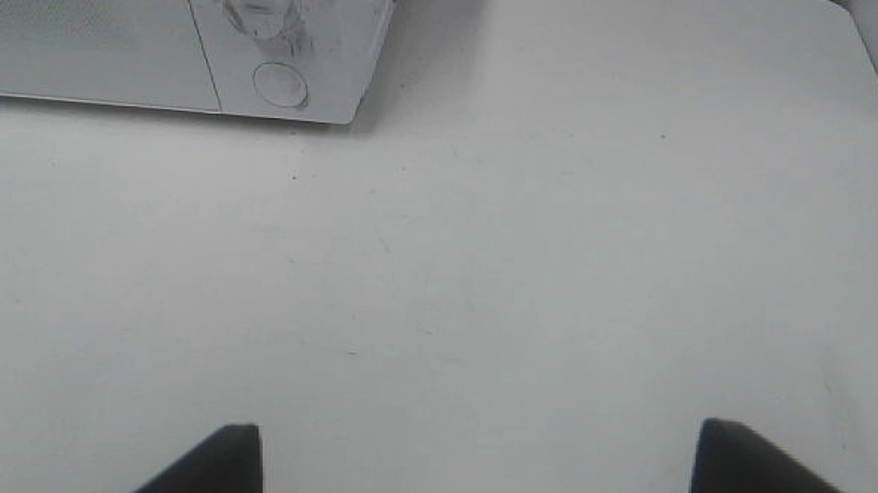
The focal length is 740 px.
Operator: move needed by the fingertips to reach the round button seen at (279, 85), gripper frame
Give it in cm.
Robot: 12.4 to the left, 1.6 up and 41.7 forward
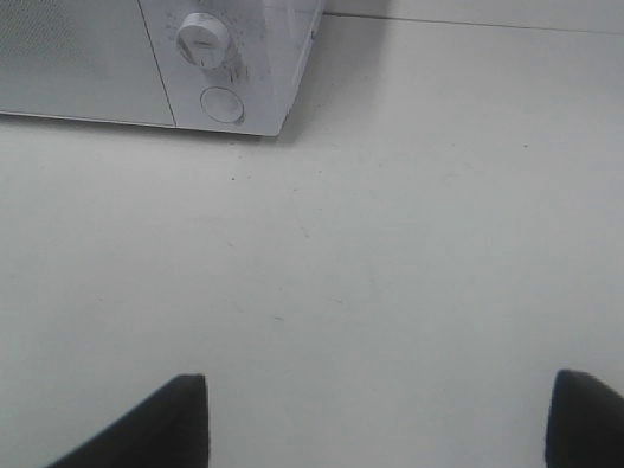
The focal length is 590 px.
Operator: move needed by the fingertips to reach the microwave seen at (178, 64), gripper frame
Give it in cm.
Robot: 15.2 to the left, 4.9 up and 40.2 forward
